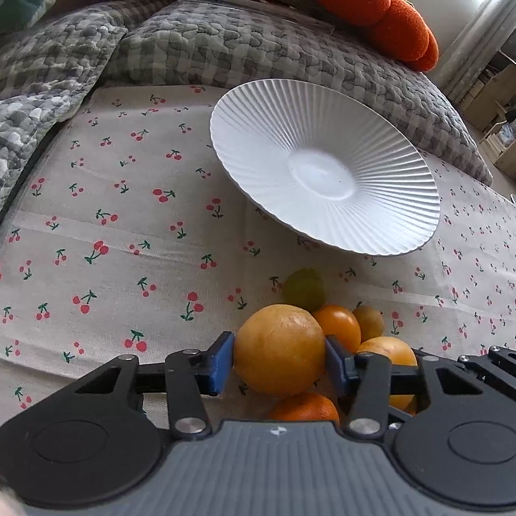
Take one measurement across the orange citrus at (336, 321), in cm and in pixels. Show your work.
True size ≈ 3.1 cm
Opposite edges: (318, 309), (360, 338)
Apparent size = √((360 − 318)² + (338 − 309)²) = 51 px
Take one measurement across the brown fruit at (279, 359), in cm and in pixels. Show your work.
True size ≈ 4.5 cm
Opposite edges: (279, 304), (279, 396)
Apparent size = 396 − 304 = 92 px
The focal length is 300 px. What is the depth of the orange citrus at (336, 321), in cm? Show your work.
Distance from the camera = focal length × true size ÷ apparent size = 300 × 3.1 ÷ 51 = 18.2 cm
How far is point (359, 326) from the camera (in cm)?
18.3
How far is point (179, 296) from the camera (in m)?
0.174
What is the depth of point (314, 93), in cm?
26.7
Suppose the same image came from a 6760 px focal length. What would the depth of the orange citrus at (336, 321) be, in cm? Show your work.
Distance from the camera = focal length × true size ÷ apparent size = 6760 × 3.1 ÷ 51 = 410.9 cm
